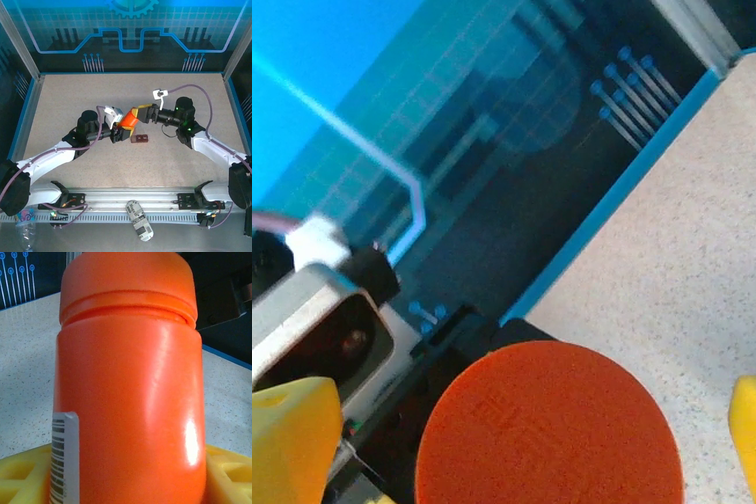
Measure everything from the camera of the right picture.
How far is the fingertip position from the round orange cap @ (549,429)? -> Approx. 10 millimeters
